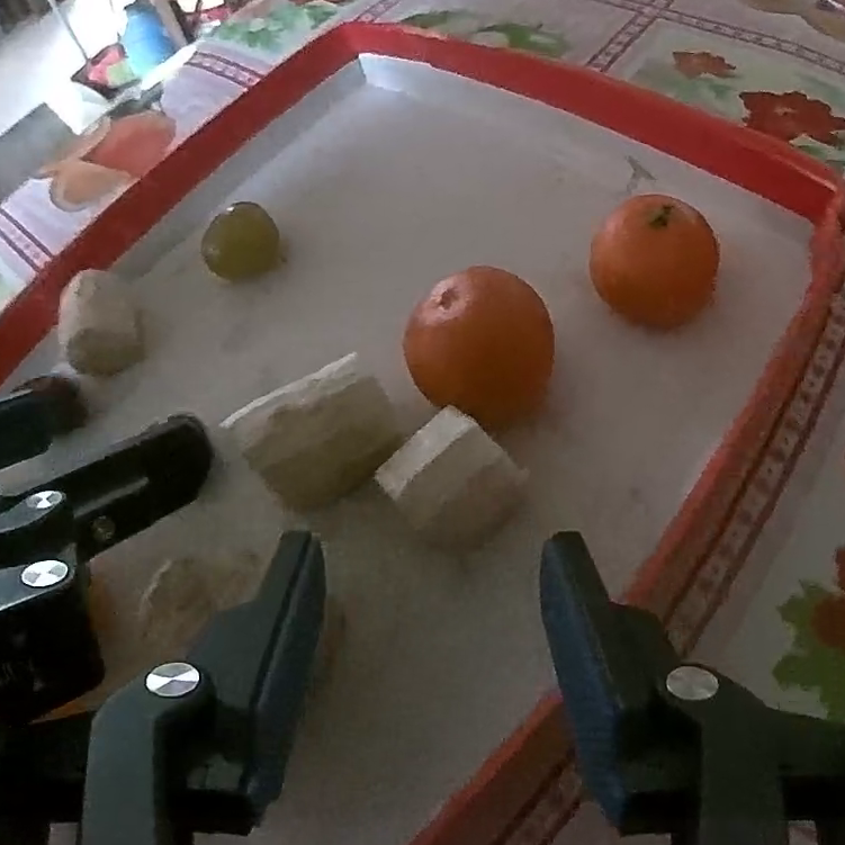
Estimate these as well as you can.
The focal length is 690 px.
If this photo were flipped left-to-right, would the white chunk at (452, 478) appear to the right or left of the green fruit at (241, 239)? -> Left
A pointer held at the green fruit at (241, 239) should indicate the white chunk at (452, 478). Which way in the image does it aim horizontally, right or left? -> Right
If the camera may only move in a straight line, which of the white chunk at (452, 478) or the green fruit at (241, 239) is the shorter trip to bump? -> The white chunk
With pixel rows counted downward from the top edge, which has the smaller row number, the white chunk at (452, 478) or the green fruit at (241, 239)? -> The green fruit
